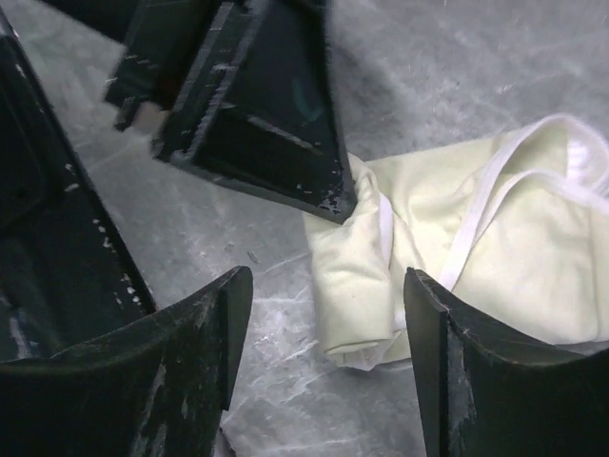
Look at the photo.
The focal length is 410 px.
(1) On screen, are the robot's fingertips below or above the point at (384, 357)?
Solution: In the image, the robot's fingertips are above the point at (384, 357).
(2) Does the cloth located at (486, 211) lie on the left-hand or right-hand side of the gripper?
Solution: For the cloth located at (486, 211), it's right.
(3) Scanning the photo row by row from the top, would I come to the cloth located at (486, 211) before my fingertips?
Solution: Yes.
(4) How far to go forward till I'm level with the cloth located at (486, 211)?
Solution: 1.7 in or so.
